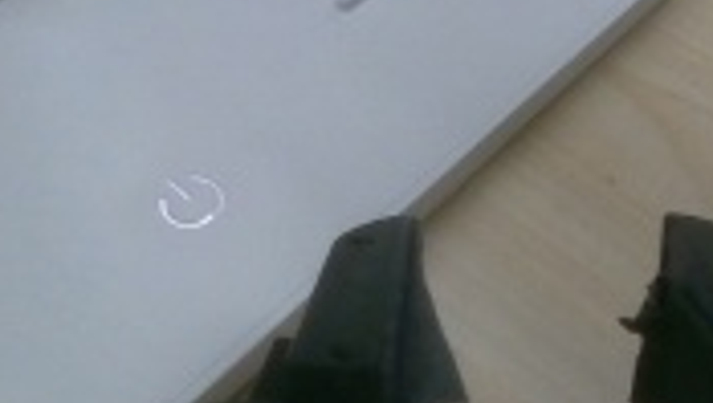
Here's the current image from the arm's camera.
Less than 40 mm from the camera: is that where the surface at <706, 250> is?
No

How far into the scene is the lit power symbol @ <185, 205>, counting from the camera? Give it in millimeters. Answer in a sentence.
The lit power symbol @ <185, 205> is at a depth of 148 mm.

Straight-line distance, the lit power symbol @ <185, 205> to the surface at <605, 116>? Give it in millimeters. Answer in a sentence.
The actual distance between the lit power symbol @ <185, 205> and the surface at <605, 116> is close to 83 mm.

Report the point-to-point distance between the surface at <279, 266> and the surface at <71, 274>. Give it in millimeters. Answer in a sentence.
The distance from the surface at <279, 266> to the surface at <71, 274> is 32 mm.

